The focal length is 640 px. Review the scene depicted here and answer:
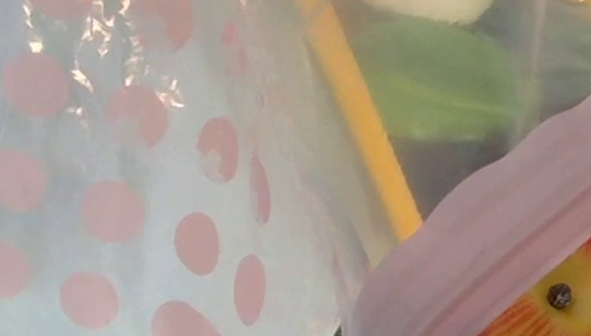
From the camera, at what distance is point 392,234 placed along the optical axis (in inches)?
11.56

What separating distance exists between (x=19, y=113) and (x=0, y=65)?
0.02m

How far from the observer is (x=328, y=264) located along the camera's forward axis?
1.120 feet

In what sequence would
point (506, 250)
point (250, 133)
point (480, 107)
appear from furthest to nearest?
1. point (250, 133)
2. point (480, 107)
3. point (506, 250)

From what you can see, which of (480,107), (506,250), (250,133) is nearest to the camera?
(506,250)

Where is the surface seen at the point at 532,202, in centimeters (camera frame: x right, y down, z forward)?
(3.8, 0.5, 9.7)

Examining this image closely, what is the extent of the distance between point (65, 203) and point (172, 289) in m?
0.06

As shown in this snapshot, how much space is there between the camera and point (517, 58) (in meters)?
0.32

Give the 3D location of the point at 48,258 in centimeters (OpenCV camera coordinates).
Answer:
(-11.5, 4.3, 31.3)

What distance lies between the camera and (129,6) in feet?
1.06

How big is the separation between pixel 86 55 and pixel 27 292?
114mm

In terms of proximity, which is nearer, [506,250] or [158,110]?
[506,250]

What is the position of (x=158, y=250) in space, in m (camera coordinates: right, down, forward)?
(-0.066, 0.042, 0.324)

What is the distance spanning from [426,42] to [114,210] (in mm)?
171

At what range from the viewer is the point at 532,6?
327mm

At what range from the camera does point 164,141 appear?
0.33m

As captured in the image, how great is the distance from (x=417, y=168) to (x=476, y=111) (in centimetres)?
4.0

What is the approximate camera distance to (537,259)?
3.72 inches

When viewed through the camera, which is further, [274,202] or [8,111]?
[274,202]

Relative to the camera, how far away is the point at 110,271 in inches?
12.56

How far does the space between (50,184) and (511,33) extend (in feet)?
0.78

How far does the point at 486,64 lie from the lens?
31.1 cm

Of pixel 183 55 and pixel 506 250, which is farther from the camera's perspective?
pixel 183 55
